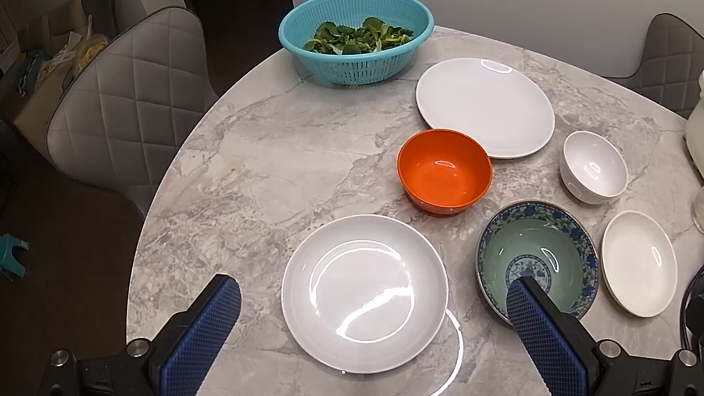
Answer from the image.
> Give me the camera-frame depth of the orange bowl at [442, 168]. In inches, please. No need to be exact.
Approximately 19 inches.
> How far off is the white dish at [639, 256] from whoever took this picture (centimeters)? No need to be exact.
Approximately 40 centimeters.
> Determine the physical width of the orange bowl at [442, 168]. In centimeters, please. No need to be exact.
Approximately 12 centimeters.
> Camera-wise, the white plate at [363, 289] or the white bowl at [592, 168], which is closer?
The white plate.
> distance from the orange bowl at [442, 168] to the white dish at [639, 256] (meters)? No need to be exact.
Approximately 0.37 meters.
